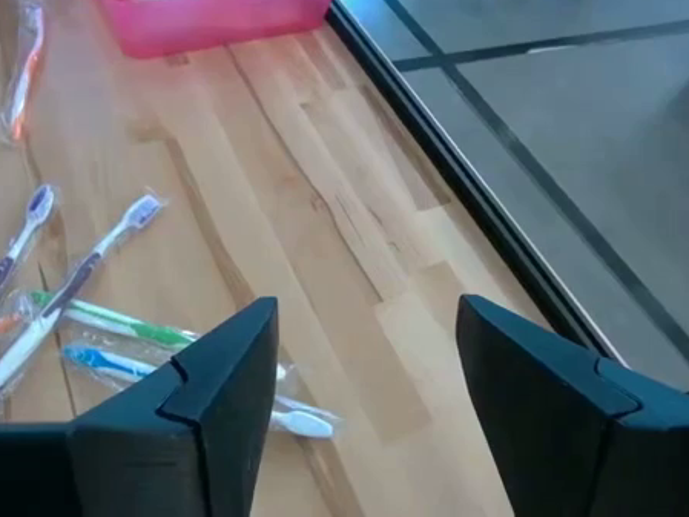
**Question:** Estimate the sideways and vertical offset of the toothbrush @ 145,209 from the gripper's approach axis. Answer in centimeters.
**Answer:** To line the gripper up with the toothbrush @ 145,209 in its own frame, it should move 16.1 centimetres left and 6.5 centimetres down.

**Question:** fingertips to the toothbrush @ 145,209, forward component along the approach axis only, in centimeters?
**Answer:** Ignoring sideways offset, the toothbrush @ 145,209 is ahead of the fingertips along the gripper's pointing direction by 28.6 centimetres.

